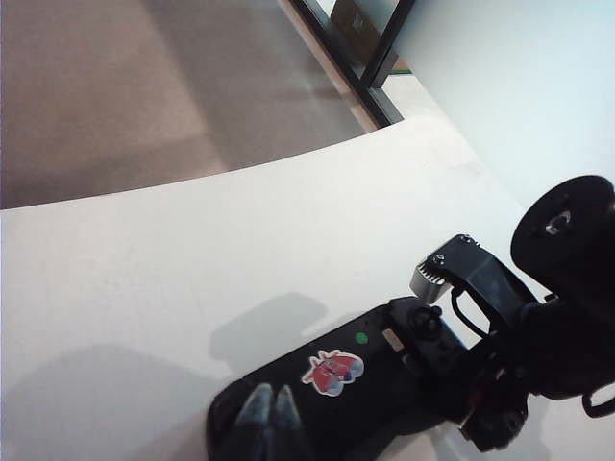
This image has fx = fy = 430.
how far away is the point at x=404, y=151 from the camera in this shot
Roughly is fine. Tell me briefly.
About 56 cm from the camera.
Q: distance between the point at x=61, y=182 and the point at x=404, y=151? Roughly is fine. Answer in a sentence.
That's roughly 101 cm.
What is the distance between the camera and the point at x=462, y=55? Roughly is fine. Tell me briefly.
133 cm from the camera.
please estimate depth for the point at x=429, y=345
Roughly is fine. Tell me briefly.
Roughly 36 cm from the viewpoint.
What is the depth value of the point at x=9, y=248? Roughly is fine. Answer in a sentence.
It's about 33 cm away.
Estimate, in the real 3D scene, the distance from the point at x=429, y=345 to the point at x=383, y=408. Roughly is fine. Tell me briefly.
7 cm
What's the depth of the point at x=383, y=408 in this frame? Roughly is fine. Tell me briefly.
Around 33 cm.
